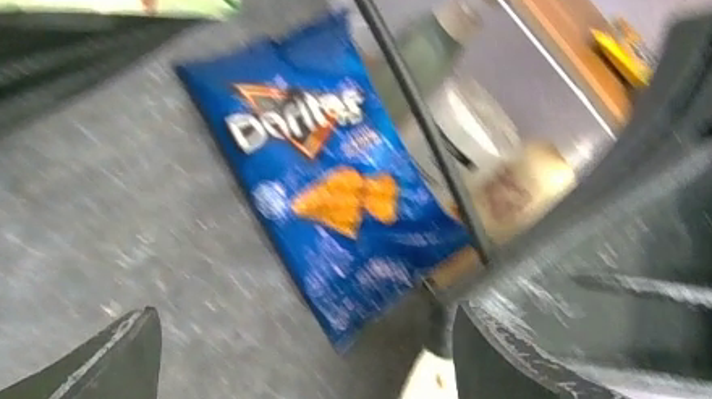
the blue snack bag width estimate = 155 mm
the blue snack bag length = 280 mm
